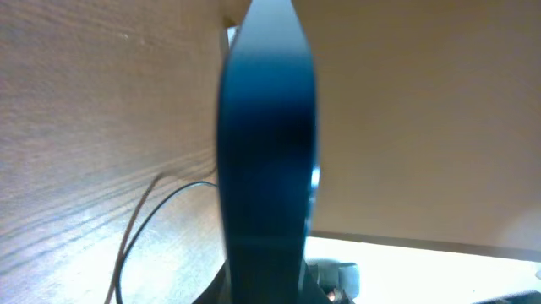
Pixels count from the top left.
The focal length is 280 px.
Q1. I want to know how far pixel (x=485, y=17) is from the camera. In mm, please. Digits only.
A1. 687

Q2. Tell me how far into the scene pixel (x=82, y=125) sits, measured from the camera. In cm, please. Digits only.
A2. 23

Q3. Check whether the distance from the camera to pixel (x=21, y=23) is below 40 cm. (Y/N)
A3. Y

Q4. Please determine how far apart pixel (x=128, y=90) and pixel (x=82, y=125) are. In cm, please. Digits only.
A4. 7

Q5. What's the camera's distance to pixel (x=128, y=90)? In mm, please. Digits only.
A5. 279

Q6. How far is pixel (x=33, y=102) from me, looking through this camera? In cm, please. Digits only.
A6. 19

